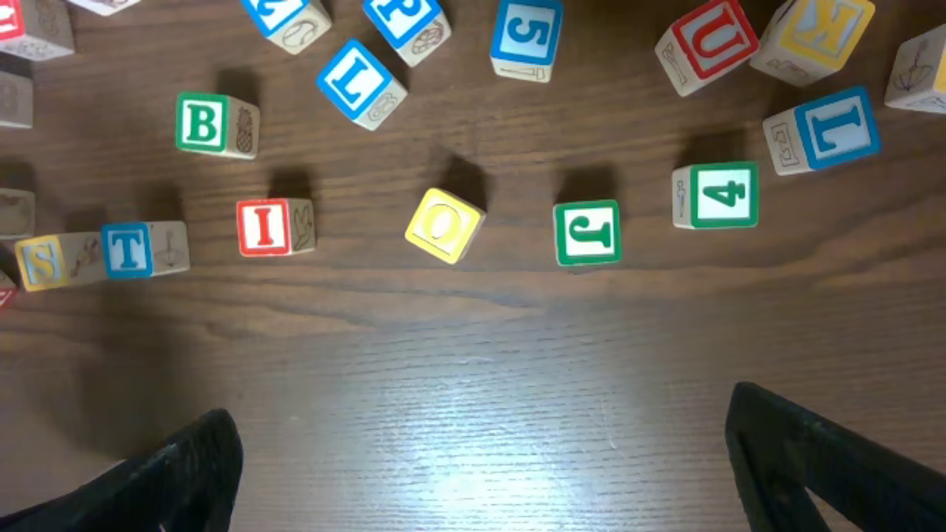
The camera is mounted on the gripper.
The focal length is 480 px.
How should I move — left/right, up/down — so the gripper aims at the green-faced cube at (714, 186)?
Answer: Needs 11.3 centimetres right and 1.2 centimetres up to point at the green-faced cube at (714, 186).
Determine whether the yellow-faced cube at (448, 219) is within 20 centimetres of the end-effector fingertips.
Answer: yes
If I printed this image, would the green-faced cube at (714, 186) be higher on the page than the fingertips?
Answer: Yes.
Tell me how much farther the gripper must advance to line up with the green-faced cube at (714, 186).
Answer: 14.5 centimetres along the approach axis.
